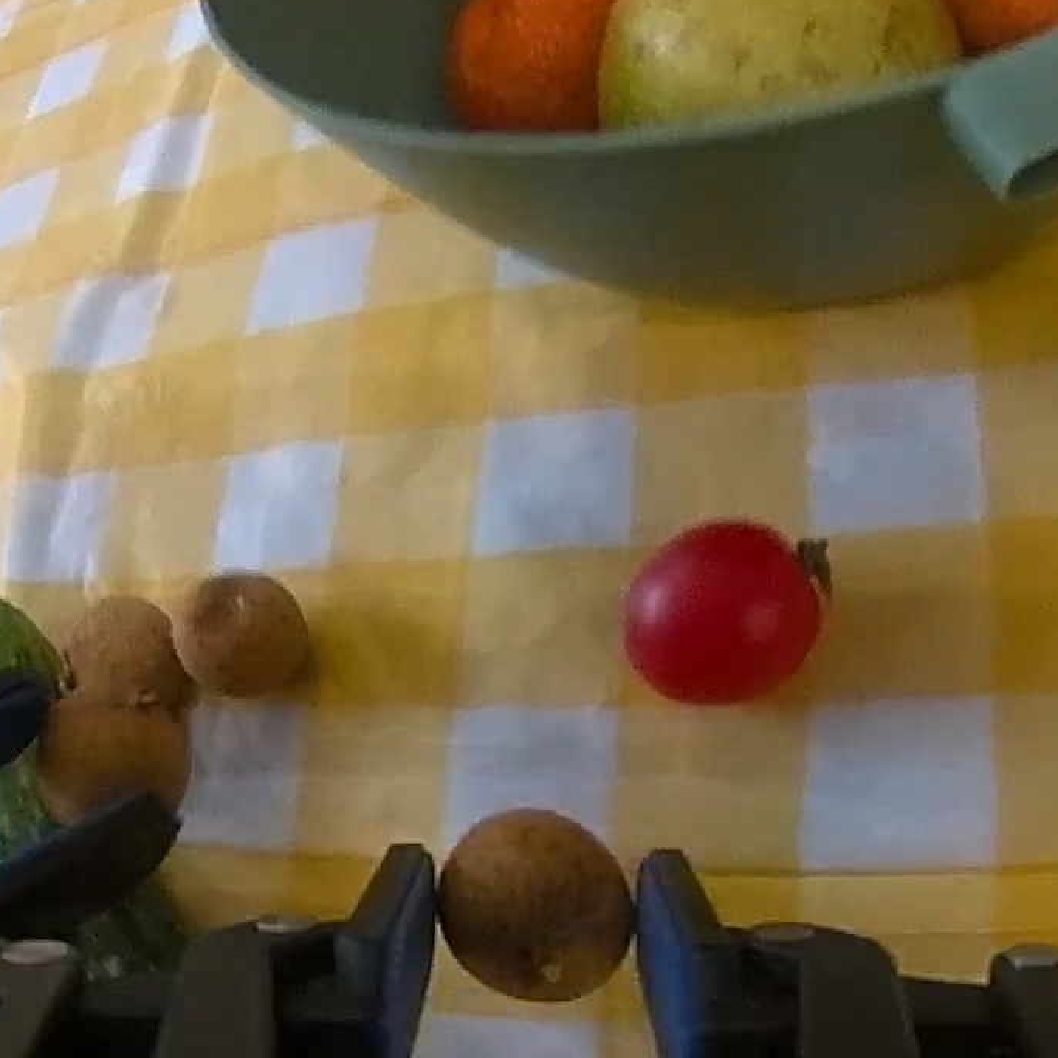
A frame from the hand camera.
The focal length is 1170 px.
Hauling the small brown fruit near (535, 903) over to the red tomato near (724, 611), which side of the small brown fruit near (535, 903) is the trailing side, right or left?
left
If the gripper is at the image centre, which way, left or right, must it move in the image to reach the red tomato near (724, 611)?
right
